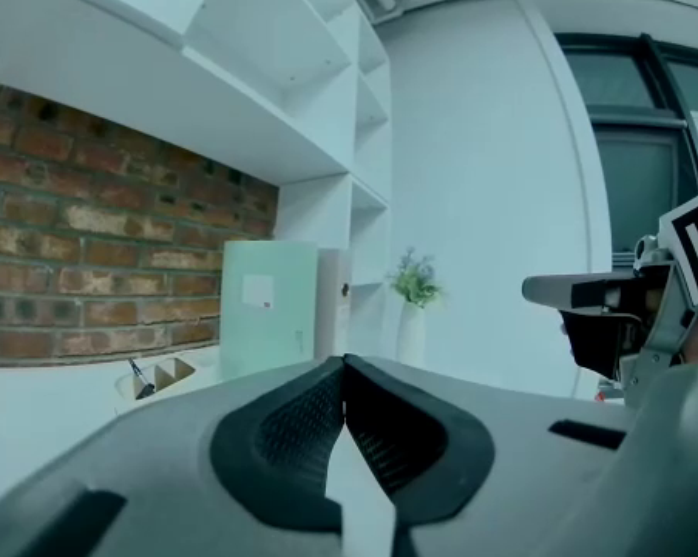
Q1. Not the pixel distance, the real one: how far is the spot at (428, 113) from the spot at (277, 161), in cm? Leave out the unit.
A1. 90.4

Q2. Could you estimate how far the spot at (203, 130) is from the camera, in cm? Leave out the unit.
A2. 30.8

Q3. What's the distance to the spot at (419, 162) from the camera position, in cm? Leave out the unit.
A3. 96.5

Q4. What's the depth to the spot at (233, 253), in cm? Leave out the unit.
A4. 46.0

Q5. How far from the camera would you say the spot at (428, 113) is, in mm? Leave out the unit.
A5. 930

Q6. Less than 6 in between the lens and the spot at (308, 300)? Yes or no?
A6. no

